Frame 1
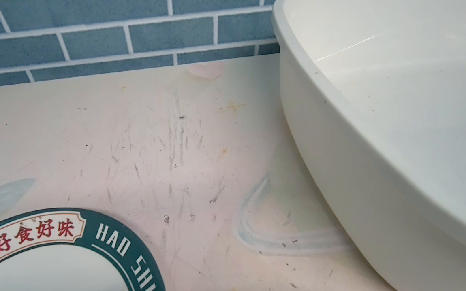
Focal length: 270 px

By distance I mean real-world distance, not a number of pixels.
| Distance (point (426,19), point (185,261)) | 371 millimeters. |
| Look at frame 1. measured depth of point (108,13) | 374 millimeters. |
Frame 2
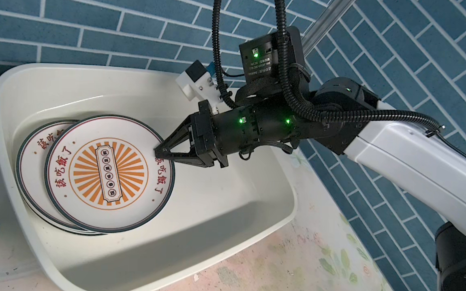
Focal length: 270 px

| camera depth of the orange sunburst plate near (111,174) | 378 millimeters. |
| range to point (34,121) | 378 millimeters. |
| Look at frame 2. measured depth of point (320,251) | 647 millimeters. |
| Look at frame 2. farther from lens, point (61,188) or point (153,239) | Point (153,239). |
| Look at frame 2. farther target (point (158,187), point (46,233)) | Point (158,187). |
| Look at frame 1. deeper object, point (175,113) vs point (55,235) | Point (175,113). |
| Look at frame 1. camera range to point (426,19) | 372 millimeters. |
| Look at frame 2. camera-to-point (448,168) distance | 321 millimeters. |
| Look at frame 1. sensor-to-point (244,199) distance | 226 millimeters. |
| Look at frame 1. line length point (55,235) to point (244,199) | 149 millimeters. |
